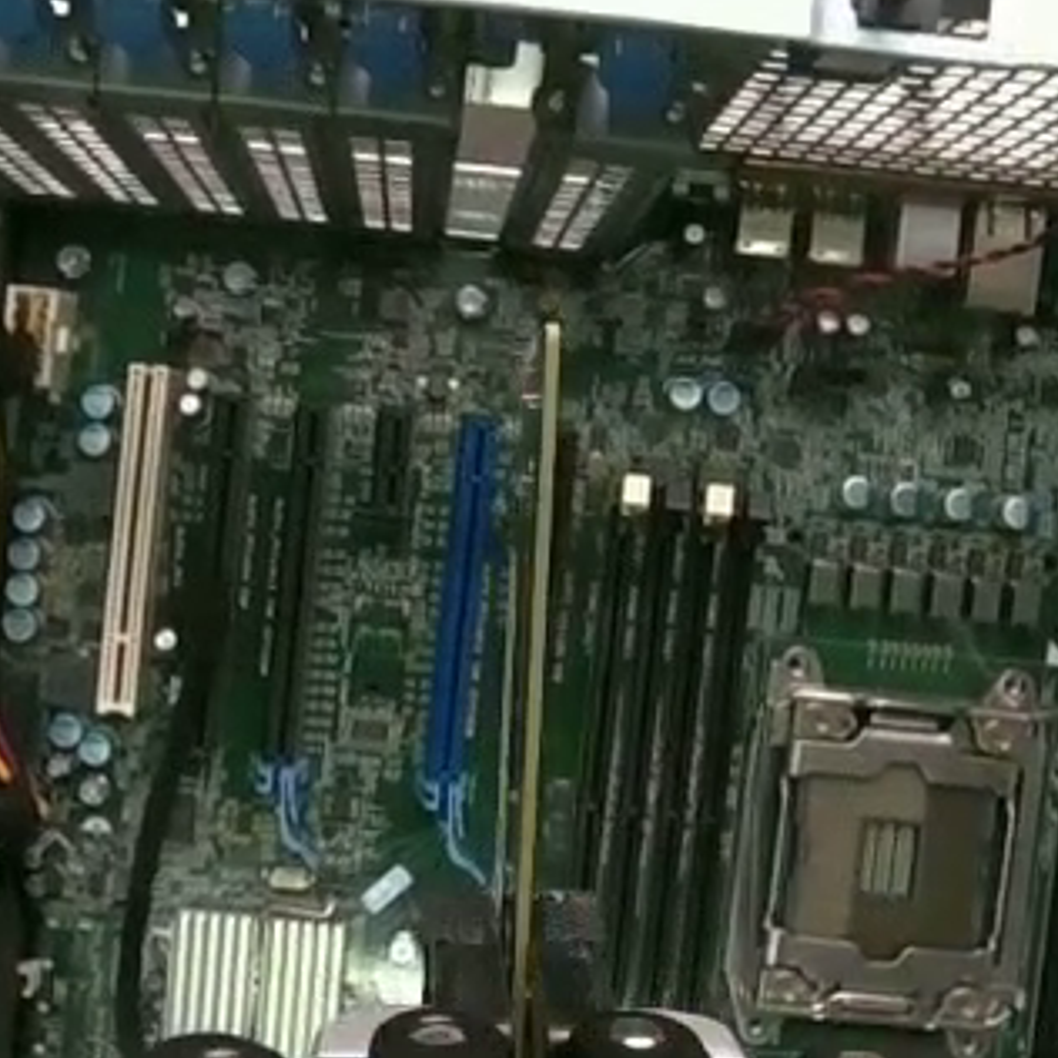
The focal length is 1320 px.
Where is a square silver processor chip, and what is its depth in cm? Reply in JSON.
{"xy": [885, 892], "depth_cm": 33.9}
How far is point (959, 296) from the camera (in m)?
0.31
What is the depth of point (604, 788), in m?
0.34
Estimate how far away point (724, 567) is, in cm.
33.7
